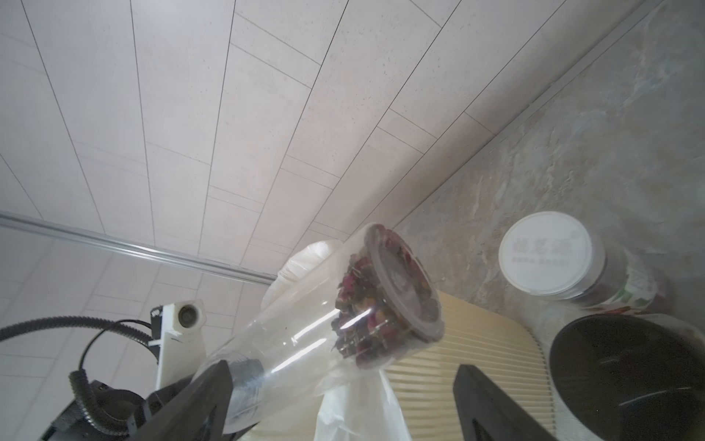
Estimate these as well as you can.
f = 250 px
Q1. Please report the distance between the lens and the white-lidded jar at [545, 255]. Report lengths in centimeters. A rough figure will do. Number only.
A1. 19

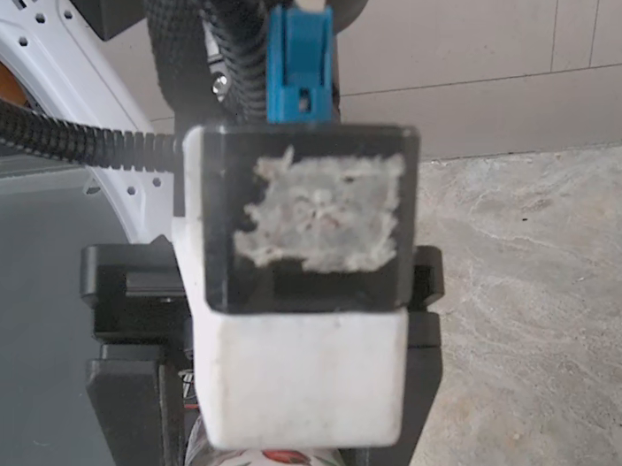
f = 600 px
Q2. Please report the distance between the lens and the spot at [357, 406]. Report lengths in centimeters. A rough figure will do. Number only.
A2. 9

